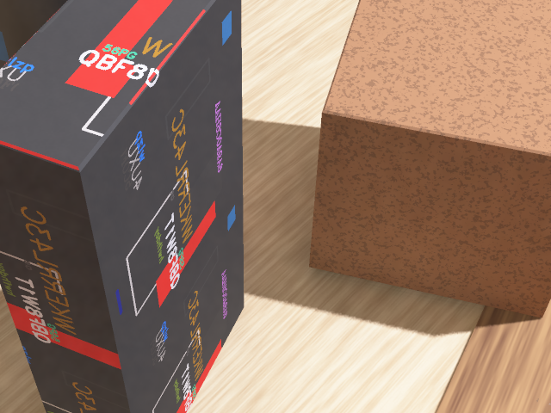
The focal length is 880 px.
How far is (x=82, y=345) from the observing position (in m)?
0.26

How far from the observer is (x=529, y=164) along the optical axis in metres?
0.31

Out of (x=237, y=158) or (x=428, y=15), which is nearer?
(x=237, y=158)

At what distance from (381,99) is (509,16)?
0.252 ft

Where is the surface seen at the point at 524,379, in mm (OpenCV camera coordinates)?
(101, 70, 356)

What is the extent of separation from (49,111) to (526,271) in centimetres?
21.9

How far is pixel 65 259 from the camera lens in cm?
22.7

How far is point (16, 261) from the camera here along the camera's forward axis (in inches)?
9.39

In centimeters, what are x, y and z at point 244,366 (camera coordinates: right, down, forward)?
(-1.3, 6.6, 35.9)

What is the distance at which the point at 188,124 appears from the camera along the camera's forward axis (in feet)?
0.82

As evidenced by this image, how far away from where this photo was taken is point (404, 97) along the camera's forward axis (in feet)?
1.07

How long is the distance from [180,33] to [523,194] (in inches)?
6.13

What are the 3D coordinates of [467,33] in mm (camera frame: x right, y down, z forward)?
(77, -69, 352)

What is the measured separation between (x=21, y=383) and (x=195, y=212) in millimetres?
126

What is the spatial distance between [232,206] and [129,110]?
0.11 meters

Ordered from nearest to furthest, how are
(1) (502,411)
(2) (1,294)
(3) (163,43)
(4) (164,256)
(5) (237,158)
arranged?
(3) (163,43), (4) (164,256), (5) (237,158), (1) (502,411), (2) (1,294)

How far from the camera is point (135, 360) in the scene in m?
0.27

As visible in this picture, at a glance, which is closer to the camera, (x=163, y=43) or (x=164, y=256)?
(x=163, y=43)

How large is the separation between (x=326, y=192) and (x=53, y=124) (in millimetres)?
163

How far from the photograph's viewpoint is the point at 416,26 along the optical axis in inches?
13.97

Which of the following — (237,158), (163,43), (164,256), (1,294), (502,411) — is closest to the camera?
(163,43)

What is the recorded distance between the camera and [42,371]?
285 millimetres
